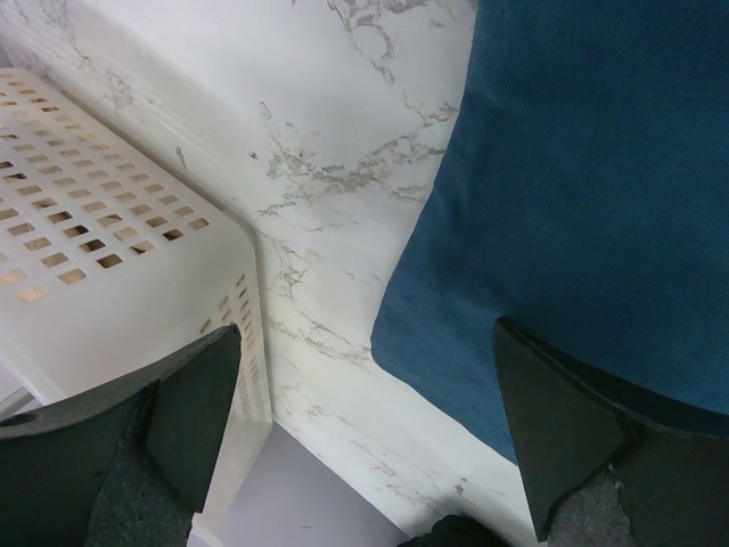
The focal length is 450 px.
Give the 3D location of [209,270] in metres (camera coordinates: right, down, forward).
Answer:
(-0.069, -0.002, 0.189)

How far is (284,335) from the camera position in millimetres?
279

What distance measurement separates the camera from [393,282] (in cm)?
16.9

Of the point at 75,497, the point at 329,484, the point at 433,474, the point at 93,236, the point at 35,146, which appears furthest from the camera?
the point at 329,484

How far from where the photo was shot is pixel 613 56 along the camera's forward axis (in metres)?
0.083

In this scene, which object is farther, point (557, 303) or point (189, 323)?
point (189, 323)

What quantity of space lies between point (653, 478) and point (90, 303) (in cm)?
16.3

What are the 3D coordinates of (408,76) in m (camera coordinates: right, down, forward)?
(0.010, -0.051, 0.115)

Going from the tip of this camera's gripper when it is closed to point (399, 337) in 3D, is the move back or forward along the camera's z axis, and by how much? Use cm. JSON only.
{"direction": "forward", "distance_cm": 3.9}

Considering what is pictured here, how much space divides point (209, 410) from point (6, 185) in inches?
5.60

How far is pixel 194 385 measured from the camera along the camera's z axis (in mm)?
110

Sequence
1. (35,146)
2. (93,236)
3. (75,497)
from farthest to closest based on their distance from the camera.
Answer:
(35,146)
(93,236)
(75,497)

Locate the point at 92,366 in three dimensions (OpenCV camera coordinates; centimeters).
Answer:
(-8.7, 2.8, 13.8)

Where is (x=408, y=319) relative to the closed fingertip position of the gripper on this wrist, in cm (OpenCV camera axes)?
(1.6, -0.1, 2.6)

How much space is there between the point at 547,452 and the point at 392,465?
0.219 metres

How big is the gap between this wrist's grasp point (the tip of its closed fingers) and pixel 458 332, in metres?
0.036

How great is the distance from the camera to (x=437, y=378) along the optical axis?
190mm

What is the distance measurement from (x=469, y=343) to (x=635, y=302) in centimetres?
6.2

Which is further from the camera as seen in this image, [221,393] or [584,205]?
[221,393]

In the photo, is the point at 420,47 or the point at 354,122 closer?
the point at 420,47

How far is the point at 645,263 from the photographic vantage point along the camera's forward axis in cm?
10.4

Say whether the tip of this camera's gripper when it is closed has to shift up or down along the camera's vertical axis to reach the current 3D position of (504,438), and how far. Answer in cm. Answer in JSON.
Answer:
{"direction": "down", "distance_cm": 5.0}

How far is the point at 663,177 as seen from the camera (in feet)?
0.299

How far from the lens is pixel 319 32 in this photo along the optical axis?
0.123 meters

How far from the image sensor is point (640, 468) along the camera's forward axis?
0.069 metres

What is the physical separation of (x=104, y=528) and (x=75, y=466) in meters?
0.016
